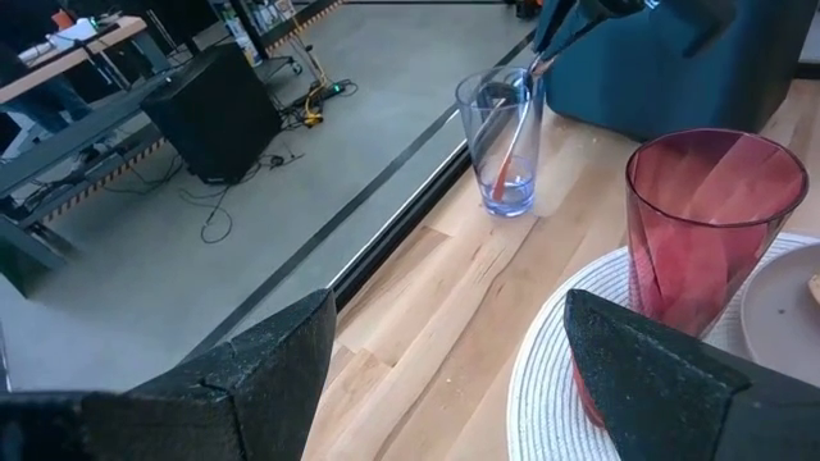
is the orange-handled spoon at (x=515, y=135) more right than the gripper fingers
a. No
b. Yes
b. Yes

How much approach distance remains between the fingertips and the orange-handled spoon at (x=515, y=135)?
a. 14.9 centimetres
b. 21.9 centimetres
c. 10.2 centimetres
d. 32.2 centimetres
d. 32.2 centimetres

